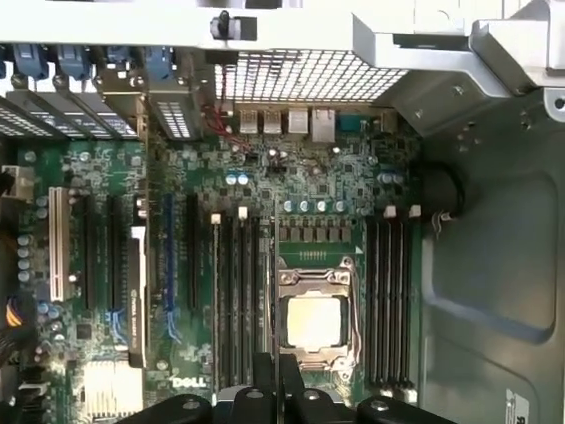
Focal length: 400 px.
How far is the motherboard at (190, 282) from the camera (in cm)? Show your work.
Physical size ≈ 30.8 cm
Opposite edges: (34, 297), (419, 262)
Size in the image = sqrt((419 - 34)^2 + (297 - 262)^2) = 387 px
Distance from the camera = focal length * physical size / size in the image = 400 * 30.8 / 387 = 31.8 cm
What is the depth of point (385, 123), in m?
0.293
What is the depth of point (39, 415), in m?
0.303
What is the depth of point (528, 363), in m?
0.209
